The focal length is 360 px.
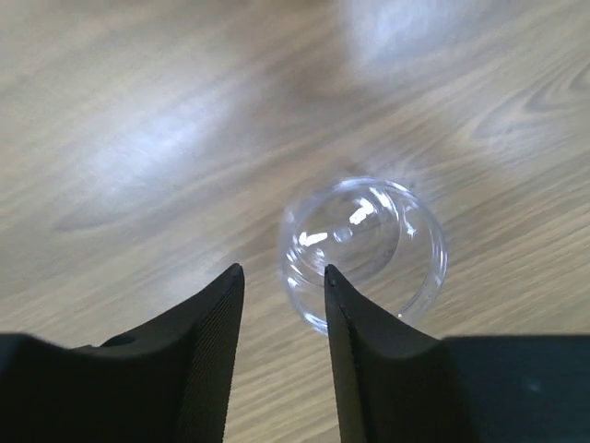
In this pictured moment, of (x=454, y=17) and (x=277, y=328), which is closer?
(x=454, y=17)

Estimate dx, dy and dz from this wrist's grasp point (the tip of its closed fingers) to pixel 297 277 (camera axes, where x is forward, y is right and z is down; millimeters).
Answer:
(91, 6, 15)

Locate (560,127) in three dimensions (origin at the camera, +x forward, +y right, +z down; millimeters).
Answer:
(226, 167, -62)

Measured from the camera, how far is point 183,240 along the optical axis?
0.749 ft

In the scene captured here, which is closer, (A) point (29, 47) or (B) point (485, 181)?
(A) point (29, 47)

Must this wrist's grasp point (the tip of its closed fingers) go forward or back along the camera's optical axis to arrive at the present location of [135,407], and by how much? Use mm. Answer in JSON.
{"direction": "back", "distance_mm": 93}

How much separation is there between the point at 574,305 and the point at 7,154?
38.9cm

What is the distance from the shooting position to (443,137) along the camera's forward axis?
8.76 inches

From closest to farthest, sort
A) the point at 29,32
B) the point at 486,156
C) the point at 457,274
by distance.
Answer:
the point at 29,32 < the point at 486,156 < the point at 457,274

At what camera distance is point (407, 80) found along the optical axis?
212 mm

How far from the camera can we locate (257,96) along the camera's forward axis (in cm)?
20.9

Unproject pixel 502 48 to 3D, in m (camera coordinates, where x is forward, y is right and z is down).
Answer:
(0.211, 0.121, -0.105)

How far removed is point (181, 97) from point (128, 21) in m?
0.046

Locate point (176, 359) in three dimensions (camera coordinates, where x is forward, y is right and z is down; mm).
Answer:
(66, -22, 25)

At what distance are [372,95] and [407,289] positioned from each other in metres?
0.130

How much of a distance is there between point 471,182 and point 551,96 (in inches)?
2.73

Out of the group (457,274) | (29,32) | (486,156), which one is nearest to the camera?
(29,32)

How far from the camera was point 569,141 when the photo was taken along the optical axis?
0.229 metres

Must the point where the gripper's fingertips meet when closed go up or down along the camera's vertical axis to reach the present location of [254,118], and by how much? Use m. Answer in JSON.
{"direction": "up", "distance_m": 0.082}

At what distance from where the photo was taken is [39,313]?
23.5 centimetres

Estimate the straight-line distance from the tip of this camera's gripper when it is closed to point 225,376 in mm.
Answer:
51

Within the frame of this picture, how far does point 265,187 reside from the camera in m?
0.223

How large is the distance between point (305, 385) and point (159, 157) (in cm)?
18.7

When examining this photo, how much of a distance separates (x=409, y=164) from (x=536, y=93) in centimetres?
8.8

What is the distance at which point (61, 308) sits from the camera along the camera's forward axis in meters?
0.235

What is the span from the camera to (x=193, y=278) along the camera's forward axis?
0.236 metres

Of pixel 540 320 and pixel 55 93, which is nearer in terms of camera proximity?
pixel 55 93
